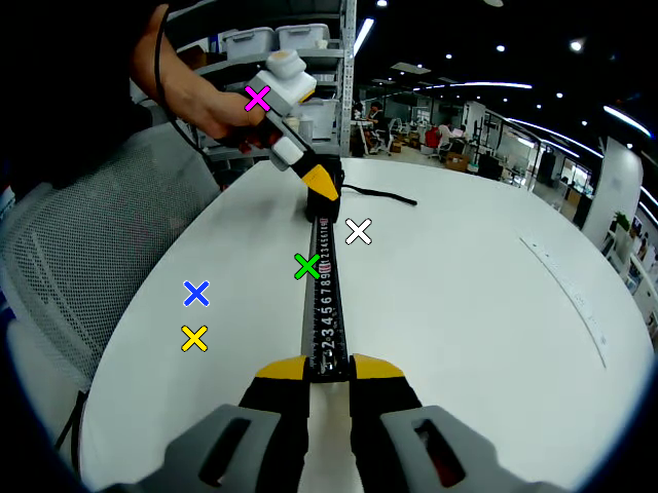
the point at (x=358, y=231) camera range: 275 mm
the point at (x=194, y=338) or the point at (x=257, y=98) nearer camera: the point at (x=194, y=338)
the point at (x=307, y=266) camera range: 217 mm
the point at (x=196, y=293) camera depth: 178 mm
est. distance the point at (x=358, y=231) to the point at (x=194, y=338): 219 mm
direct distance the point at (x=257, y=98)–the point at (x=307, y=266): 201 mm
